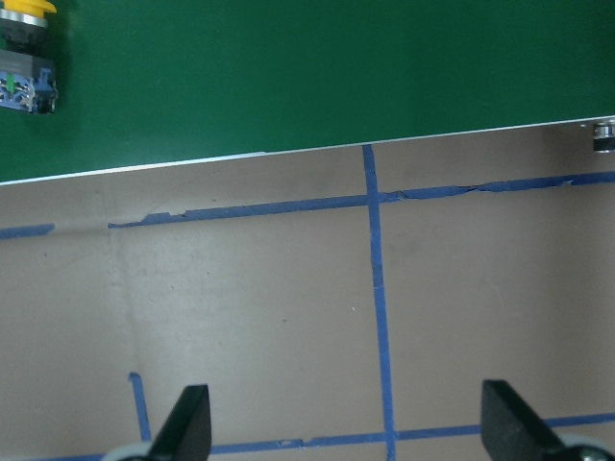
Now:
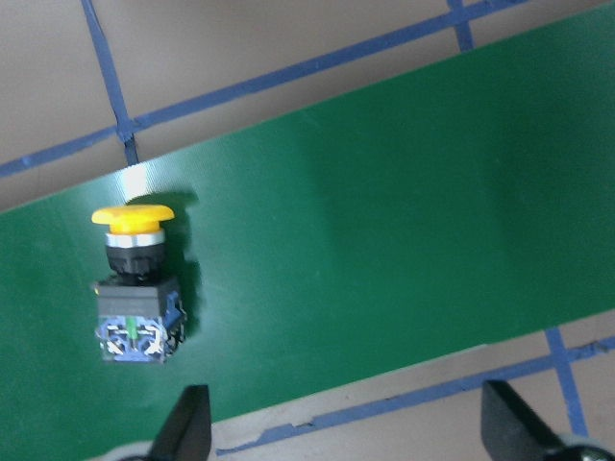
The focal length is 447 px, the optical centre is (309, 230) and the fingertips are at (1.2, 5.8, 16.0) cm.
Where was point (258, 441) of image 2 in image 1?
[142, 222]
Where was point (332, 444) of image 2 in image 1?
[197, 231]
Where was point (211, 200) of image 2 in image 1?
[89, 10]
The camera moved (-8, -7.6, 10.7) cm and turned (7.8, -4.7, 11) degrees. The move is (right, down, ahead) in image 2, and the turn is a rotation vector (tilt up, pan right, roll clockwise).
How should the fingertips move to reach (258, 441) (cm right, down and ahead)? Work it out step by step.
Match in image 1: (142, 222)
Lens distortion: small
With the camera's turn undone = (142, 222) rotated by (-7.8, 4.7, -11) degrees = (188, 310)
Parallax in y = 310 − 441 = -131 px
Pixels from centre = 310 − 230 = 80 px
Depth = (focal length × move down − pixels from centre × move ahead) / parallax = (447 × (-7.6) − 80 × 10.7) / (-131) = (-3397.2 − 856) / (-131) = -4253.2 / (-131) = 32.5 cm
Right of the camera = (x − centre x) × depth / focal length = (258 − 309) × 32.5 / 447 = -3.7 cm
Down from the camera = (y − centre y) × depth / focal length = (441 − 230) × 32.5 / 447 = 15.3 cm
From the fingertips = (right, down, depth) − fingertips = (-3.7, 15.3, 32.5) − (1.2, 5.8, 16.0) = (-4.9, 9.5, 16.5) cm
Between the fingers? no
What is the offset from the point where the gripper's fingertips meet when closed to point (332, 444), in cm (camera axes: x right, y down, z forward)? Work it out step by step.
Match in image 1: (197, 231)
Lens distortion: small
With the camera's turn undone = (197, 231) rotated by (-7.8, 4.7, -11) degrees = (242, 309)
Parallax in y = 309 − 444 = -135 px
Pixels from centre = 309 − 230 = 79 px
Depth = (focal length × move down − pixels from centre × move ahead) / parallax = (447 × (-7.6) − 79 × 10.7) / (-135) = (-3397.2 − 845.3) / (-135) = -4242.5 / (-135) = 31.4 cm
Right of the camera = (x − centre x) × depth / focal length = (332 − 309) × 31.4 / 447 = 1.6 cm
Down from the camera = (y − centre y) × depth / focal length = (444 − 230) × 31.4 / 447 = 15.0 cm
From the fingertips = (right, down, depth) − fingertips = (1.6, 15.0, 31.4) − (1.2, 5.8, 16.0) = (0.4, 9.2, 15.4) cm
Between the fingers? no
